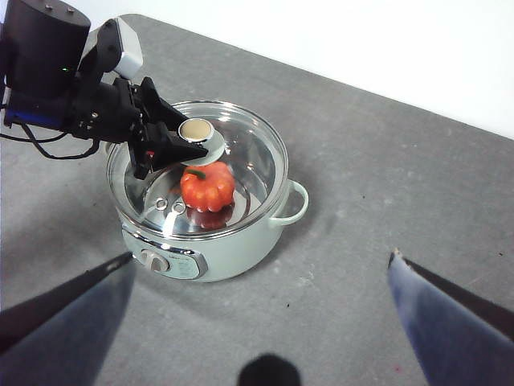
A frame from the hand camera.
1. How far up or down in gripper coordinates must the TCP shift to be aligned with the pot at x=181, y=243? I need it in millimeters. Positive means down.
139
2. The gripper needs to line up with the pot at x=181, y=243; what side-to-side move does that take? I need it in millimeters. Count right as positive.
-96
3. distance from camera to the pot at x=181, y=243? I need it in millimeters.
427
